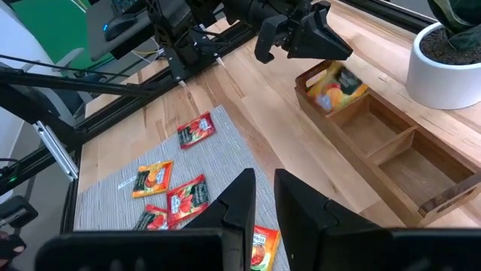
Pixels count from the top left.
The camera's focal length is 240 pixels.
**Say the move that gets the fingers lined up with the yellow sachet @ (335, 85). Answer in a sentence.**
To point right at the yellow sachet @ (335, 85), I need to shift 122 mm right and 1 mm up.

**How far past the fingertips, in the pointing direction, is the yellow sachet @ (335, 85)? Answer in a sentence.**
Moving straight along its axis, the tool tip reaches the level of the yellow sachet @ (335, 85) after 259 mm.

